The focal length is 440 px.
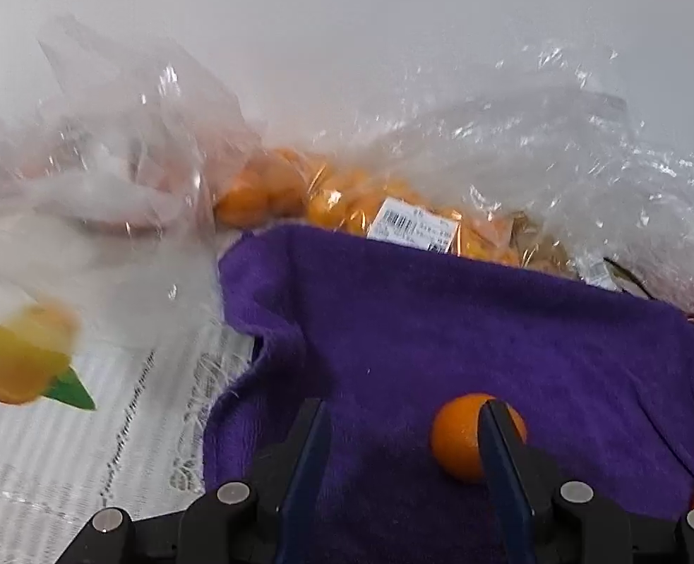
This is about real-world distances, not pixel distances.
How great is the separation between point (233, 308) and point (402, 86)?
0.264m

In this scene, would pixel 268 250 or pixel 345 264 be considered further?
pixel 345 264

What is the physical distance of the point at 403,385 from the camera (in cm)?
20.8

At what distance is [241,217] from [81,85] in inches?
6.21

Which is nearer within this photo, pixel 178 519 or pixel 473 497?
pixel 178 519

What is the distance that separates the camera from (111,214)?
21.2 cm

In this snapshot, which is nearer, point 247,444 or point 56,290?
point 247,444

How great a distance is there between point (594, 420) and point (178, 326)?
0.772 feet

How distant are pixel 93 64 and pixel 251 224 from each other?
0.565 ft

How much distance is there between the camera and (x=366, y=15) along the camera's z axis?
0.316 metres

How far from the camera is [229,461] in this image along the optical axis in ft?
0.401

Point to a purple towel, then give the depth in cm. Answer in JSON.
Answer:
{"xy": [481, 333], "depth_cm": 25.6}

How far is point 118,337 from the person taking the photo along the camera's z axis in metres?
0.195

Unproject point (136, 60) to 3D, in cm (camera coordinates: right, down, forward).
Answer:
(-9.2, -9.3, 15.1)

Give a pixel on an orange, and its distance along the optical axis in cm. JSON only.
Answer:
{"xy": [462, 435], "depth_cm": 15.9}

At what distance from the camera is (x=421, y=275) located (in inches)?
10.06

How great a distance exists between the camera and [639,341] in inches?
10.92

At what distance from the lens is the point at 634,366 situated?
25.9 cm

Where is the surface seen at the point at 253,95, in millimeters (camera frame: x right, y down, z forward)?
(-86, -163, 352)
